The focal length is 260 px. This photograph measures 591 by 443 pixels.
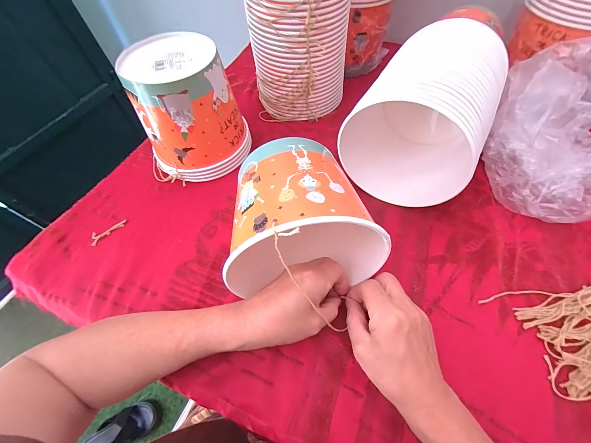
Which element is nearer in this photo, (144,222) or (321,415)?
(321,415)

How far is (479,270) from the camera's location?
1.094 feet

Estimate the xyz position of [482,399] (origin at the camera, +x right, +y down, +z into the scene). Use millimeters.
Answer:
(191, 183, 265)

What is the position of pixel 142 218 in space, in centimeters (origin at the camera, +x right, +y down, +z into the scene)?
(-23.6, -0.4, 39.7)

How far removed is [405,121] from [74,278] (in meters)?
0.541

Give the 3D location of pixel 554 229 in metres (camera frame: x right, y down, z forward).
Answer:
(0.357, 0.012, 0.355)

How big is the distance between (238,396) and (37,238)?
37.7 centimetres

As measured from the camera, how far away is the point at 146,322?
0.264 metres

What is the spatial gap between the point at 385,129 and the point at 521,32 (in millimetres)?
296

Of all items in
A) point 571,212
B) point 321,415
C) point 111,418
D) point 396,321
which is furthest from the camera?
point 111,418

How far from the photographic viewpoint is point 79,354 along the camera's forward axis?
241 millimetres

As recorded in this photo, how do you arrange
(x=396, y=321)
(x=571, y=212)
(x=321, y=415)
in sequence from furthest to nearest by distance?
(x=571, y=212)
(x=321, y=415)
(x=396, y=321)

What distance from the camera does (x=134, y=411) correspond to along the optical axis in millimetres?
924

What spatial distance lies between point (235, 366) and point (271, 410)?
5.7 centimetres

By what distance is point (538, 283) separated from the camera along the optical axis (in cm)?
32.3

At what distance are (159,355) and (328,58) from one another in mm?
468

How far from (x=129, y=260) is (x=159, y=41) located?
0.309 metres

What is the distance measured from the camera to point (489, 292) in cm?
31.7

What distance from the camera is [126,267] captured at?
14.01 inches

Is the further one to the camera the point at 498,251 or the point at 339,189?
the point at 498,251

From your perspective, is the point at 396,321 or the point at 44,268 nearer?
the point at 396,321

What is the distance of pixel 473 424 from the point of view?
0.702 feet

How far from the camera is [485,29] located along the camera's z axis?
34.2 centimetres
